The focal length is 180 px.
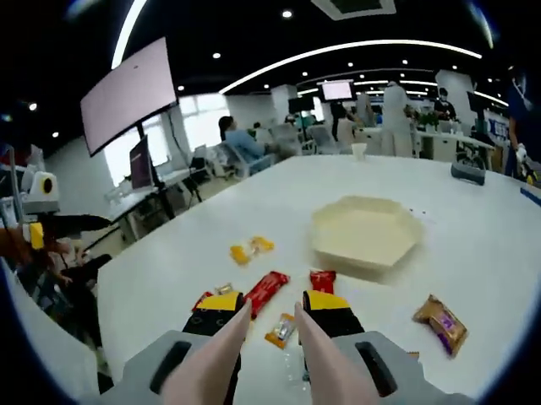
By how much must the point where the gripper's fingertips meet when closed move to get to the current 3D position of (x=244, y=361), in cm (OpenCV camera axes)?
(-4.4, 11.3, 1.4)

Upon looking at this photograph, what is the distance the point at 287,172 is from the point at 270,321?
26.44 inches

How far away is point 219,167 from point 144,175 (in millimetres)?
4046

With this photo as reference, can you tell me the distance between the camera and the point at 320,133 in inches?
80.78

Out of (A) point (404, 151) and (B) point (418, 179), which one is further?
(A) point (404, 151)

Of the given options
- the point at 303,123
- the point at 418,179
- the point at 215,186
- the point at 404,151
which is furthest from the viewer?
the point at 215,186

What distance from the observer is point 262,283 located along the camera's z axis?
0.773 ft

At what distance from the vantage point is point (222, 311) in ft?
0.246

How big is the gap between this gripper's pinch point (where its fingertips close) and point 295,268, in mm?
147

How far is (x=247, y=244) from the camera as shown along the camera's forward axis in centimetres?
32.3

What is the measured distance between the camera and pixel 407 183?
0.447 metres

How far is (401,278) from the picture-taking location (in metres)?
0.191

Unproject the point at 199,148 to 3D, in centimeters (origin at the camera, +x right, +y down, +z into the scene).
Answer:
(-116.7, -95.4, 250.2)

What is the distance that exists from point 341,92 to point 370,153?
3.556ft

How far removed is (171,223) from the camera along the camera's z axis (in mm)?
553

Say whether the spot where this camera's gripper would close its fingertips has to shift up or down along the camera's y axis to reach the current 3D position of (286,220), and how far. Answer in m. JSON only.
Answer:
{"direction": "up", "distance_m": 0.029}

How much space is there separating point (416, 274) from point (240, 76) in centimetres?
539.4

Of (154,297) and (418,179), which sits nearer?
(154,297)

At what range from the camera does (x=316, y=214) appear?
34.7cm

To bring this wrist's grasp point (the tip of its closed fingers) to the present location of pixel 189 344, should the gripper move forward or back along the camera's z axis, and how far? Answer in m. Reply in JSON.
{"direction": "back", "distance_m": 0.081}

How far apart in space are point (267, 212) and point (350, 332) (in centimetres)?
41.5

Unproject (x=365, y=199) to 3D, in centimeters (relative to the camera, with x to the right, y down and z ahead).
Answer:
(20.0, -2.1, 35.5)

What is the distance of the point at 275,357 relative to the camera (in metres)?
0.144

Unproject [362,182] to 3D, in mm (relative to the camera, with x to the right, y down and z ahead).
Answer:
(283, -85, 521)

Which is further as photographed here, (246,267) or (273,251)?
(273,251)

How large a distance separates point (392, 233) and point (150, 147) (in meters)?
5.069

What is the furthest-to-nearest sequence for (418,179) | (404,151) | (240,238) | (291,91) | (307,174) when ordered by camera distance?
(291,91)
(404,151)
(307,174)
(418,179)
(240,238)
